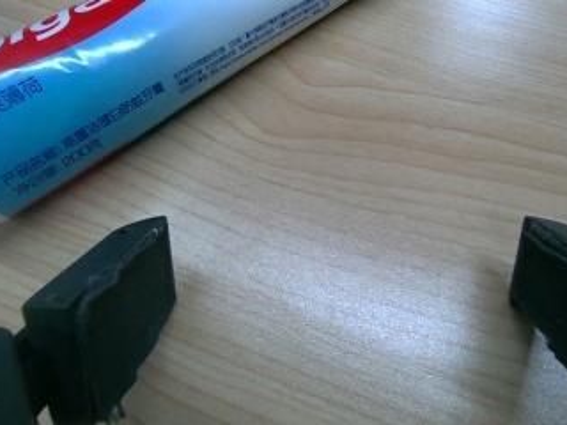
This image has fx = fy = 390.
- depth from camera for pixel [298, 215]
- It's about 0.113 m away.
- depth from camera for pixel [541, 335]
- It's about 0.094 m away.
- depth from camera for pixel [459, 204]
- It's about 0.111 m away.
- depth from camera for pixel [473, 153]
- It's about 0.119 m away.
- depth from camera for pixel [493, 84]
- It's about 0.131 m away.
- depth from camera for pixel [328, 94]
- It's about 0.133 m away.
